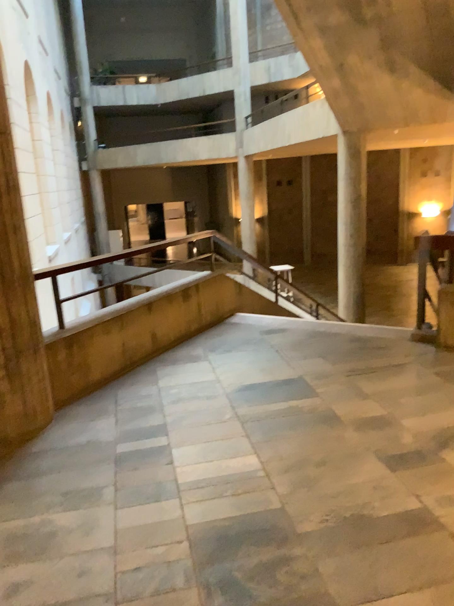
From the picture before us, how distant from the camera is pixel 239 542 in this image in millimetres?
2100

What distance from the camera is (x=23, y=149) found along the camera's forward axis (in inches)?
155

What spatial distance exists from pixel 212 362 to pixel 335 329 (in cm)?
141

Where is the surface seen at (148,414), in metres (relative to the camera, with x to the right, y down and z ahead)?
(-0.50, 0.77, 3.28)

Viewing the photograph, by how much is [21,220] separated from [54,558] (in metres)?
1.86

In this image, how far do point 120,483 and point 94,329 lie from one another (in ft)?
4.89

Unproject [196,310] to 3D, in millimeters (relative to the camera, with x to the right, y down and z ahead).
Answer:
(-292, 135, 4938)

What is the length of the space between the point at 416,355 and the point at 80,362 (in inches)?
103

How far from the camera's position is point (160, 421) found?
3174 mm

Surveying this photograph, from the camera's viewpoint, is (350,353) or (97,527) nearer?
(97,527)

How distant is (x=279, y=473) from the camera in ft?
8.44

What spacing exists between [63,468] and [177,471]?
2.05 ft

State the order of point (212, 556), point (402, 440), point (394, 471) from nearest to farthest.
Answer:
point (212, 556) < point (394, 471) < point (402, 440)

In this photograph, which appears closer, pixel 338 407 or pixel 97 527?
pixel 97 527

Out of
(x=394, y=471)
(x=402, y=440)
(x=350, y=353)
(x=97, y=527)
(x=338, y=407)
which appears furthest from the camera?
(x=350, y=353)

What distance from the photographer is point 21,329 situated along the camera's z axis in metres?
2.99

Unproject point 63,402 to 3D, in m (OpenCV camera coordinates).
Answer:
(-1.12, 0.73, 3.47)

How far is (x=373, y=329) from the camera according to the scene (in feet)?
15.9

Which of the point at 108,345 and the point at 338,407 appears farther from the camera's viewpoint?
the point at 108,345

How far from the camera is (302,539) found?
2094 mm

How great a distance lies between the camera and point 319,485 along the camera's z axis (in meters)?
2.45

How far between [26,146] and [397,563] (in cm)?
380

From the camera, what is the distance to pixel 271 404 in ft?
10.9
